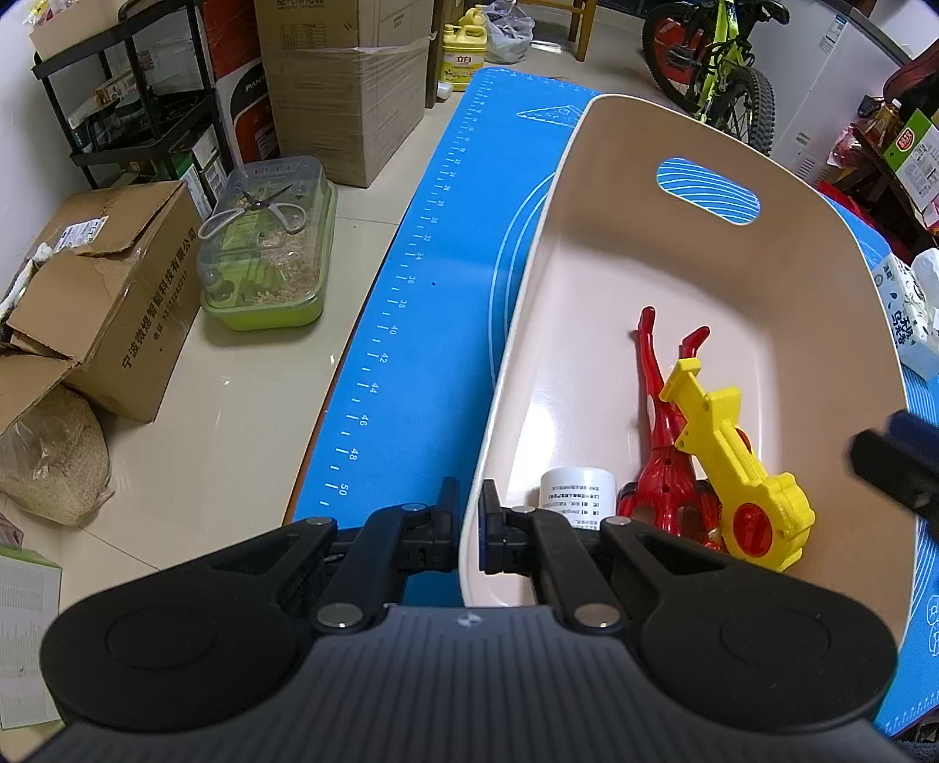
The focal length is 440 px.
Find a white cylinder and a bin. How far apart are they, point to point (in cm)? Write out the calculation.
White cylinder: pixel (578, 493), depth: about 18.8 cm
Bin: pixel (834, 329), depth: about 21.1 cm
Difference across the image: about 20.5 cm
Depth difference = 21.1 - 18.8 = 2.3 cm
Total distance = sqrt(difference across the image^2 + depth difference^2) = sqrt(20.5^2 + 2.3^2) = 20.6 cm
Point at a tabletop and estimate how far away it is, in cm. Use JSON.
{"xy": [423, 329], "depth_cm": 26.7}
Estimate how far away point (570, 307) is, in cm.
28.1
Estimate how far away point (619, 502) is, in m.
0.221
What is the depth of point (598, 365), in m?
0.263
